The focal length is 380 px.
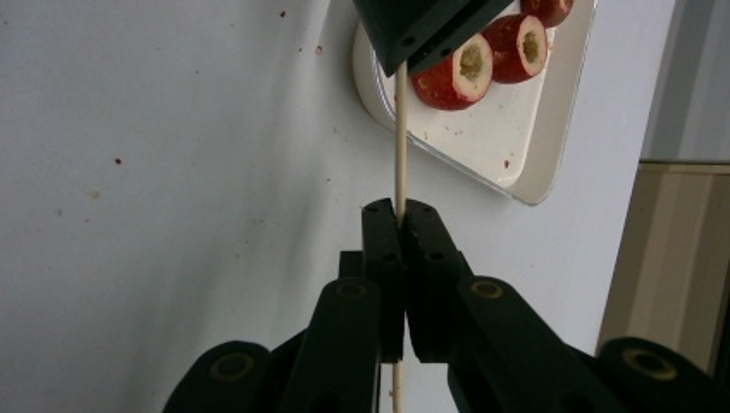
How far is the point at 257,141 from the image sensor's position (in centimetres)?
10.9

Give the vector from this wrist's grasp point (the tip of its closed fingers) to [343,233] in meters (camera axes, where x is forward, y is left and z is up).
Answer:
(0.024, 0.016, -0.003)

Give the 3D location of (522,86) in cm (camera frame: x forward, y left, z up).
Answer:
(20.3, -8.6, 6.5)

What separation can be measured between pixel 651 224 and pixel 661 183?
146mm

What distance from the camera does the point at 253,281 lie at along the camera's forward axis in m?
0.115

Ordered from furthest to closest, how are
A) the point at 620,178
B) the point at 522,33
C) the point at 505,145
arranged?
the point at 620,178 → the point at 505,145 → the point at 522,33

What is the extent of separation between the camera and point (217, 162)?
0.336 feet

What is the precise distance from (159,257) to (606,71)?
0.339 meters

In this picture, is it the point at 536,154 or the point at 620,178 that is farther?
the point at 620,178

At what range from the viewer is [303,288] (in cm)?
12.8

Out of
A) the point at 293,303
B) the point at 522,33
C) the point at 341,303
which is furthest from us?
the point at 522,33

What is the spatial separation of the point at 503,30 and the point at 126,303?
16.9 centimetres

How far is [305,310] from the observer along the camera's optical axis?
13.0cm

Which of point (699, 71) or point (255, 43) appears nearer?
point (255, 43)

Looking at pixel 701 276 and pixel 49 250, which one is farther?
pixel 701 276

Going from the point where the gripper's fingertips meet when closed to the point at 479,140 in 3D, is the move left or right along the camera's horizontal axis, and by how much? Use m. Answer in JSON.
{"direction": "right", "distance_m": 0.047}

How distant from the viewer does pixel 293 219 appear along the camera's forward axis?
0.121m

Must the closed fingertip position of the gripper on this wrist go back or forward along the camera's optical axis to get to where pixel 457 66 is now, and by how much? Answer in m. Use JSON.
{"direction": "forward", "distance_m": 0.018}

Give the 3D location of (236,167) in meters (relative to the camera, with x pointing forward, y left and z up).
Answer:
(0.106, 0.036, 0.011)

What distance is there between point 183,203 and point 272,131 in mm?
33

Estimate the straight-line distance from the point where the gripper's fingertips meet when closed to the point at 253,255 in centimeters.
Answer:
4.3

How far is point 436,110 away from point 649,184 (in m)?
1.502

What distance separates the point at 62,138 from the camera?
80 mm

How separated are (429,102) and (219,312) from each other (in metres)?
0.103

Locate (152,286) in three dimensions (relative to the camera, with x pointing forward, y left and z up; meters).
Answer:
(0.096, 0.054, -0.021)

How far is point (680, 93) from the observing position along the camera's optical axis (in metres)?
1.284

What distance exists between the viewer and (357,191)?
0.138 metres
